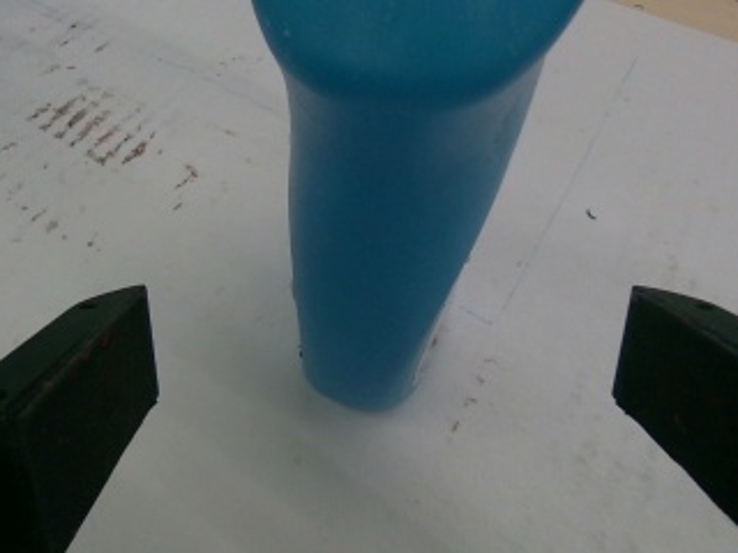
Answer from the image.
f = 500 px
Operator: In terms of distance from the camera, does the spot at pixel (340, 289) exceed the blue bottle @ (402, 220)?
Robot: Yes.
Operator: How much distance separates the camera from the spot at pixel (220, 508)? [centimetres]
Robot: About 16.4 centimetres.
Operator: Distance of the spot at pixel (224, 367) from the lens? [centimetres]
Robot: About 18.9 centimetres.
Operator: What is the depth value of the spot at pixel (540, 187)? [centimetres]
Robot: About 24.2 centimetres.
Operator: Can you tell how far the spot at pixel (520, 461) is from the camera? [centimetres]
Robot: About 17.7 centimetres.
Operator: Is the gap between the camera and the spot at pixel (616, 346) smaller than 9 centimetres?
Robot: No.
